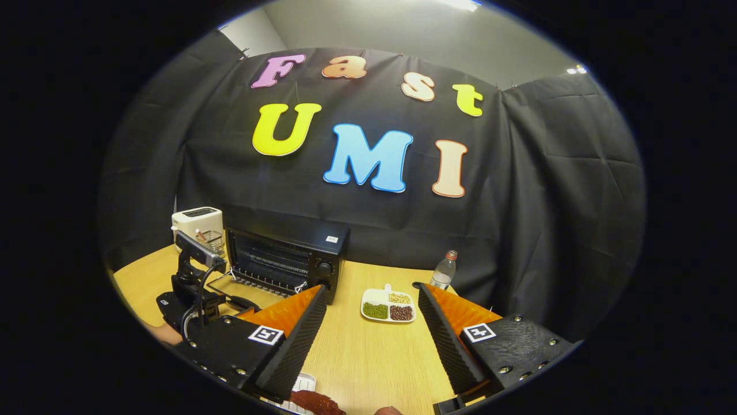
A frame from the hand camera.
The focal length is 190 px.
Of pixel [315, 259] and pixel [434, 197], which is a longer way from the camera? Answer in a sentence. In this photo, of pixel [315, 259] and pixel [434, 197], the more distant one is pixel [434, 197].
Report the depth value at pixel [414, 191]. Answer in a sentence. The camera is separated from pixel [414, 191] by 76.7 cm.
How far away does pixel [281, 321] sit from the point where this was shot? Answer in a sentence. Pixel [281, 321] sits 8.0 cm from the camera.
Say the depth of pixel [364, 121]. Answer in a sentence. Pixel [364, 121] lies at roughly 74.4 cm from the camera.
